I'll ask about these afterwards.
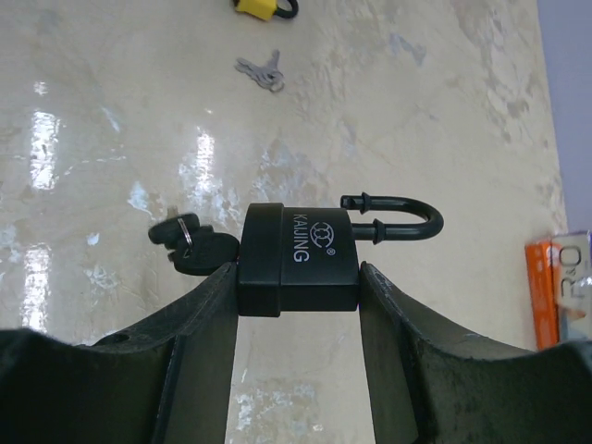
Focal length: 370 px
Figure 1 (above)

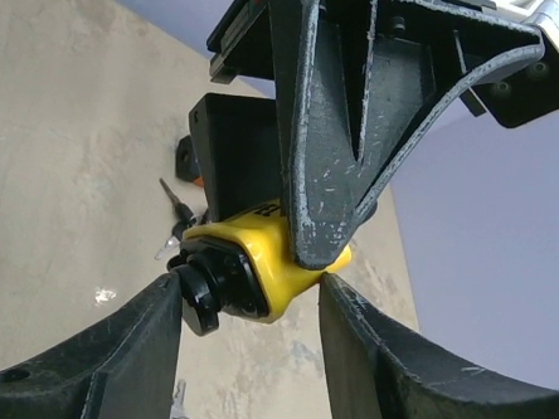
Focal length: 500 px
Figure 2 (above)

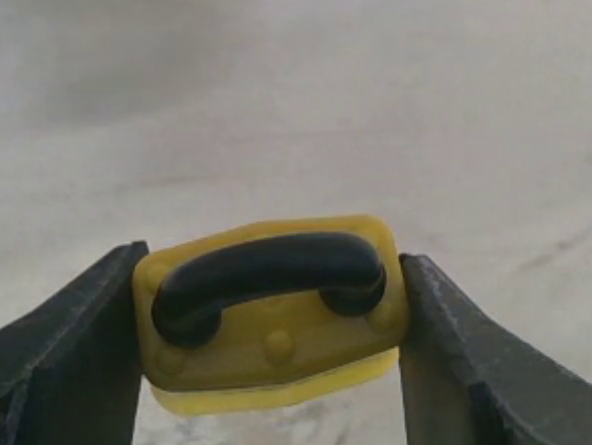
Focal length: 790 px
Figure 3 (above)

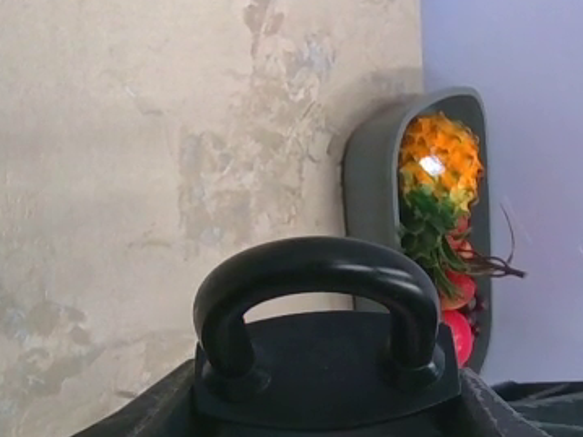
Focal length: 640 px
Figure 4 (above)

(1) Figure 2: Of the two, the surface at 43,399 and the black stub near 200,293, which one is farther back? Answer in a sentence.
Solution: Of the surface at 43,399 and the black stub near 200,293, the one with the larger depth is the black stub near 200,293.
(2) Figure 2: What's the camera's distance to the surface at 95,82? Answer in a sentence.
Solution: From where the picture was taken, the surface at 95,82 is about 46.1 cm away.
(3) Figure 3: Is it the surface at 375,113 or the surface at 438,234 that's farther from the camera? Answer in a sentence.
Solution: Between the surface at 375,113 and the surface at 438,234, the more distant from the lens is the surface at 438,234.
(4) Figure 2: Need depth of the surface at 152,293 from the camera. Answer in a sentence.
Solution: The estimated depth of the surface at 152,293 from the camera is 12.1 cm.
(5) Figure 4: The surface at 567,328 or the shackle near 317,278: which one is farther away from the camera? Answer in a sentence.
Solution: Depth comparison of the surface at 567,328 and the shackle near 317,278: the farther is the surface at 567,328.
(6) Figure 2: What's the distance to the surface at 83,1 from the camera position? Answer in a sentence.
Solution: The surface at 83,1 sits 49.1 cm from the camera.
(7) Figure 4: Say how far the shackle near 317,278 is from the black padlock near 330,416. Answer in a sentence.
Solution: The distance of the shackle near 317,278 from the black padlock near 330,416 is about 3.2 cm.
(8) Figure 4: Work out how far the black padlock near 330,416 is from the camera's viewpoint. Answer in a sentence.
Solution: The depth of the black padlock near 330,416 is 11.2 cm.
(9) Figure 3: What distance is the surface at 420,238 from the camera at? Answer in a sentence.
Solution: The surface at 420,238 appears at a camera distance of 26.5 cm.
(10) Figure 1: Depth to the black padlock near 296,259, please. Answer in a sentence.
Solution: The black padlock near 296,259 has a depth from the camera of 14.5 cm.
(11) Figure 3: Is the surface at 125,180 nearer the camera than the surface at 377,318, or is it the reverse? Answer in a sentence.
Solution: Weighing the surface at 125,180 against the surface at 377,318 for camera distance, the nearer is the surface at 377,318.
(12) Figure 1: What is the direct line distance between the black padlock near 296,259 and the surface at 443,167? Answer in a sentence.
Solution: The actual distance between the black padlock near 296,259 and the surface at 443,167 is close to 35.1 cm.
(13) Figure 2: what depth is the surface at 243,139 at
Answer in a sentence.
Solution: The depth at the surface at 243,139 is 19.4 cm.
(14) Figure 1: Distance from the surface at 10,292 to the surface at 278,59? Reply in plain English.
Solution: Straight-line distance, the surface at 278,59 to the surface at 10,292: 30.9 cm.
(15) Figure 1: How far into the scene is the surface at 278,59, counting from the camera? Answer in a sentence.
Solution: Judging by eye, the surface at 278,59 is 37.0 cm from the camera.
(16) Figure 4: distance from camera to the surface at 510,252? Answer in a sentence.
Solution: Seen from the camera, the surface at 510,252 lies at a depth of 75.4 cm.
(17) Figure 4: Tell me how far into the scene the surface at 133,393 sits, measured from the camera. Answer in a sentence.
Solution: Relative to the camera, the surface at 133,393 sits at a depth of 39.2 cm.
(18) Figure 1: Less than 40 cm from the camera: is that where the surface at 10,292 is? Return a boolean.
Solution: true
